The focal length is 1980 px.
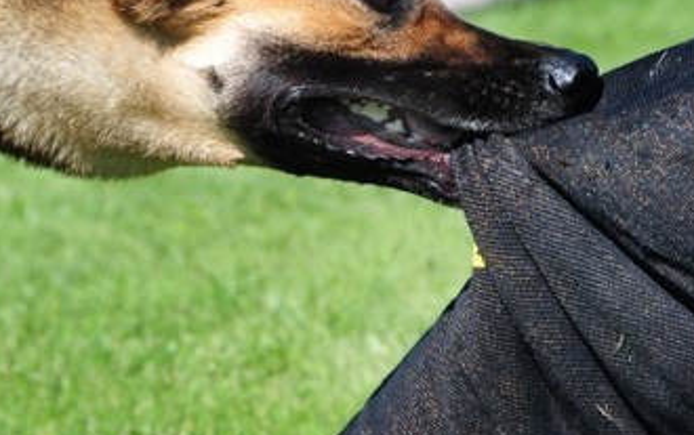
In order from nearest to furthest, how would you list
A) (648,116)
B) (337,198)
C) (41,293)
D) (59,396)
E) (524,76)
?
(648,116) → (524,76) → (59,396) → (41,293) → (337,198)

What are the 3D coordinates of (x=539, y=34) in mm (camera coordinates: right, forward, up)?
(1076, 11086, 1023)

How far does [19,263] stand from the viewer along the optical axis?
687 centimetres

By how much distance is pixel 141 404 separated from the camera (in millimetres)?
5346

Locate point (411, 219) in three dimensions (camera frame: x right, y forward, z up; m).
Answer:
(0.24, 7.47, -0.01)

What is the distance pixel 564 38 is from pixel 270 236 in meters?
4.07

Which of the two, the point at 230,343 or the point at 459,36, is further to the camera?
the point at 230,343

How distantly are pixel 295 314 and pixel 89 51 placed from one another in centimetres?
252

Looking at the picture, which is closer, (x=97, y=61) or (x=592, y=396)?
(x=592, y=396)

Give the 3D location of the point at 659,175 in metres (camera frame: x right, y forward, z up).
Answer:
(0.43, 2.70, 0.06)

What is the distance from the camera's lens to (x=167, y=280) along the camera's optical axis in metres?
6.58

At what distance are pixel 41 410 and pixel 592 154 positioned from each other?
113 inches

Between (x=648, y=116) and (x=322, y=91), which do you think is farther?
(x=322, y=91)

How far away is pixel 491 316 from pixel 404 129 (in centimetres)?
83

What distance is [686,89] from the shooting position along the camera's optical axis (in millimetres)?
2740

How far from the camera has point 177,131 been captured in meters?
3.81

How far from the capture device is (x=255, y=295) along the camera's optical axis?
6.39 meters

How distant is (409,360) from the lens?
3164 millimetres

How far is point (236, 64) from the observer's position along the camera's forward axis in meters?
3.72

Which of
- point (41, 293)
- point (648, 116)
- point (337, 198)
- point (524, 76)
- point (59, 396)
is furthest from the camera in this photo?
point (337, 198)

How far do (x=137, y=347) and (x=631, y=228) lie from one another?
3299mm

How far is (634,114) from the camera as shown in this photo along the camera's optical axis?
278 centimetres

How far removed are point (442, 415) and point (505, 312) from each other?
218 mm
